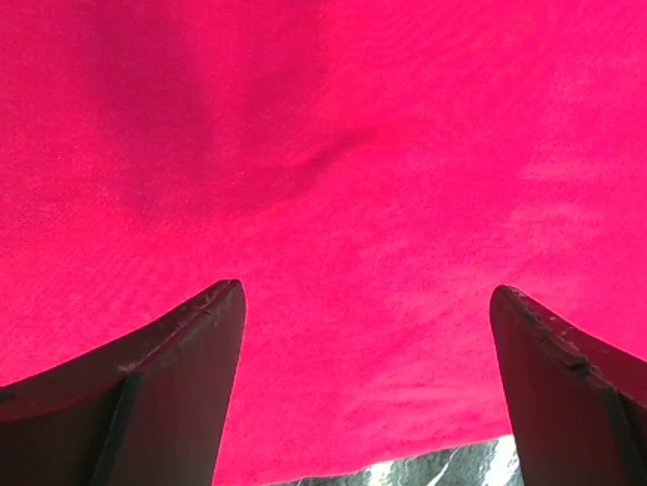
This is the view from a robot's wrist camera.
**Question:** What is the range offset of point x=307, y=204 behind point x=215, y=364? Give it in centimeters.
**Answer:** roughly 6 centimeters

**Question:** How far is the red cloth near x=373, y=86 from where the picture was taken? Give it in centimeters.
**Answer:** roughly 17 centimeters

**Question:** dist the red cloth near x=373, y=86 to point x=215, y=364? Give it in centimeters.
**Answer:** roughly 9 centimeters

**Question:** What is the distance between the camera and point x=364, y=201? Give it in centimeters.
**Answer:** roughly 19 centimeters

**Question:** Point x=166, y=336 further away than point x=457, y=237?
**Answer:** nope

